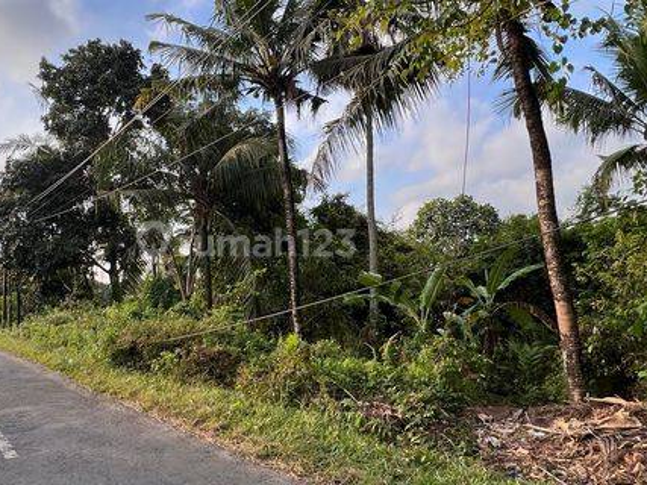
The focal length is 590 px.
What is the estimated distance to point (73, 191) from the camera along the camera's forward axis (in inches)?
810

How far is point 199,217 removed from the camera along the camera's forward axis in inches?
616

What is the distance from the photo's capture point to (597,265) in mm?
8678

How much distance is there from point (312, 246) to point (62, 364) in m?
6.85

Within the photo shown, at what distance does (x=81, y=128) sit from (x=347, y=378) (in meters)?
16.1

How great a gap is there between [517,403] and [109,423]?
18.1 feet

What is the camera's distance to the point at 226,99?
12.1 m

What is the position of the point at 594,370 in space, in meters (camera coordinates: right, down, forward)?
(3.74, 1.79, 8.79)

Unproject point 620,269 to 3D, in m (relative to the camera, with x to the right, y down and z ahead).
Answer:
(3.56, 0.32, 7.69)

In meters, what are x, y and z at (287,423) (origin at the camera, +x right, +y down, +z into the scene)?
(-0.37, 1.78, 5.77)

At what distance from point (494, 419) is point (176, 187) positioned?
11382mm

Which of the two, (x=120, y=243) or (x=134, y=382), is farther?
(x=120, y=243)

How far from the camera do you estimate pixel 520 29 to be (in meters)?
6.89

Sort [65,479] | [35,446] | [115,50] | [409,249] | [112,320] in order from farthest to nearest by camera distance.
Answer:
1. [115,50]
2. [409,249]
3. [112,320]
4. [35,446]
5. [65,479]

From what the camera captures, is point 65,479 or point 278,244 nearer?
point 65,479

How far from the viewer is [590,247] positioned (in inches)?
353

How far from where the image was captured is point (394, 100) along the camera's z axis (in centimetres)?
1077

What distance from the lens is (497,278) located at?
9.68 m

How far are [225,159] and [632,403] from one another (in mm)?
10232

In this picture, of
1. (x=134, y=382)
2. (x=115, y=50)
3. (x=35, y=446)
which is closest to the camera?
(x=35, y=446)

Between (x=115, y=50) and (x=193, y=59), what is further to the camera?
(x=115, y=50)

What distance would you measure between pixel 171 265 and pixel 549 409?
14.2m
